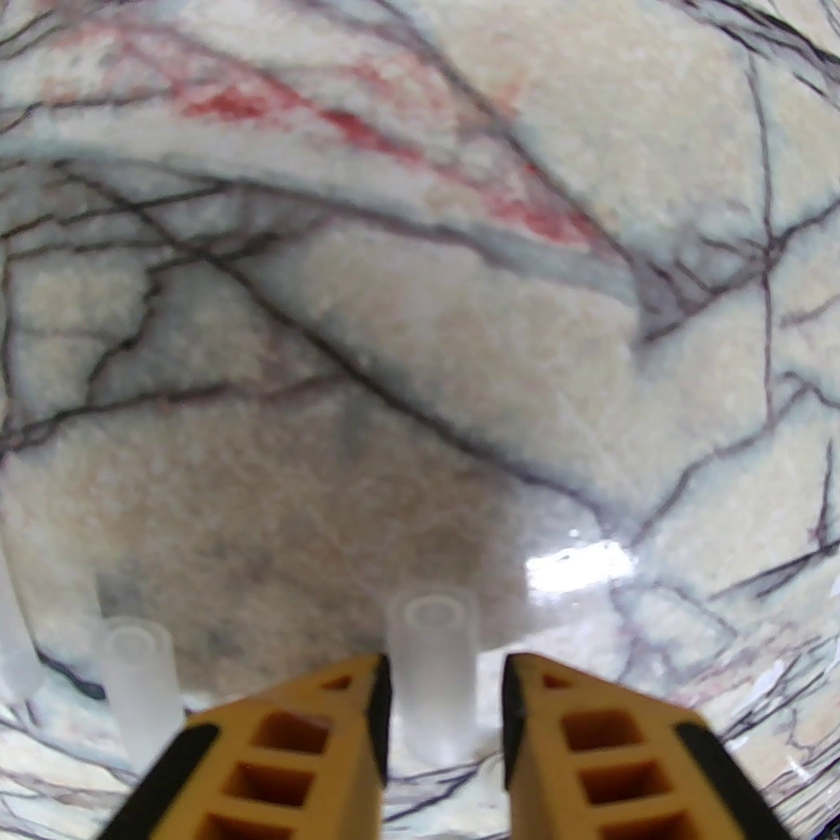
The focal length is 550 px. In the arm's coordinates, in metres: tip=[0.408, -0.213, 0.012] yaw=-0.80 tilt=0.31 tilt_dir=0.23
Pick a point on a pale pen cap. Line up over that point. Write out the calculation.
Pale pen cap: pixel (430, 656)
Going straight down, the gripper lands at: (417, 648)
Error right in the image ≈ 0.002 m
Error up in the image ≈ -0.002 m
Image right, in the arm's axes = (cos(yaw), sin(yaw)) = (cos(-0.80), sin(-0.80)) = (0.697, -0.717)
Image up, in the arm's axes = (-sin(yaw), cos(yaw)) = (0.717, 0.697)
Move = error right × image right + error up × image up = 0.002 × (0.697, -0.717) + (-0.002) × (0.717, 0.697) = (0.000, -0.003) m
Goal = tip + move = (0.408, -0.213) + (0.000, -0.003) = (0.408, -0.216) m
Length of the move = √(0.000² + (-0.003)²) = 0.003 m
Lined up before moving (within 0.02 m)? 0.003 < 0.02, so yes
